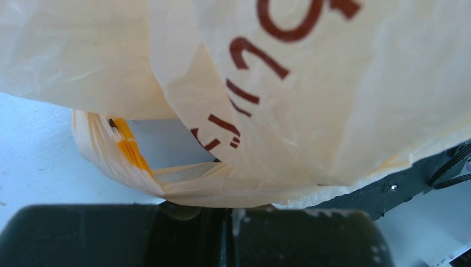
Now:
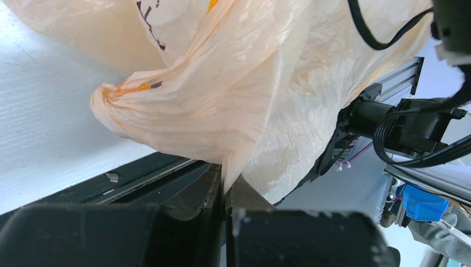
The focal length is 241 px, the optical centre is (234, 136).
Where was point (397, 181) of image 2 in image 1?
out of view
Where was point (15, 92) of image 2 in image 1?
[21, 123]
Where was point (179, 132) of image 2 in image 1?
hidden
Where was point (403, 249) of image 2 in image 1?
out of view
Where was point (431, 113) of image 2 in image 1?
out of view
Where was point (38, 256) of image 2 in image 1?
on the gripper
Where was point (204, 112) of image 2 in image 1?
hidden
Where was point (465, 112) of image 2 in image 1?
out of view
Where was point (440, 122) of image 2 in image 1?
out of view
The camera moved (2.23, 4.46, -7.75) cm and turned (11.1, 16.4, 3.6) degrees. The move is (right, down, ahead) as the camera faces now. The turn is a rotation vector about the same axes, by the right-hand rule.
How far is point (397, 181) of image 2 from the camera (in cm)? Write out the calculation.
Match in image 1: out of view, so can't triangulate
Depth by eye ≈ 84.4 cm
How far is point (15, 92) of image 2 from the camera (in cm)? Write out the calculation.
Match in image 1: (21, 123)
Lens distortion: small
With the camera's turn undone = (21, 123) rotated by (-11.1, -16.4, -3.6) degrees = (-155, 197)
Shift in x = -155 − 15 = -170 px
Pixels from centre = -155 − 234 = -389 px
Depth = (focal length × move right − pixels from centre × move ahead) / shift = (241 × 2.23 − (-389) × (-7.75)) / (-170) = (537.43 − 3014.75) / (-170) = -2477.32 / (-170) = 14.6 cm
